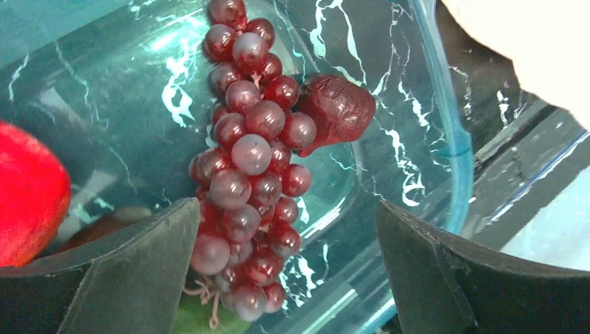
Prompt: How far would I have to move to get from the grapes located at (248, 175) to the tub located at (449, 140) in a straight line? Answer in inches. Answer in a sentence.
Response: The distance separating the grapes located at (248, 175) and the tub located at (449, 140) is roughly 4.8 inches.

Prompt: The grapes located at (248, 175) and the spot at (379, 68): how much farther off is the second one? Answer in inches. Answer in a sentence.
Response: Subtracting the depth of the grapes located at (248, 175) from that of the spot at (379, 68) gives 3.5 inches.

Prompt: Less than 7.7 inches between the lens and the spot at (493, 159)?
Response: No.

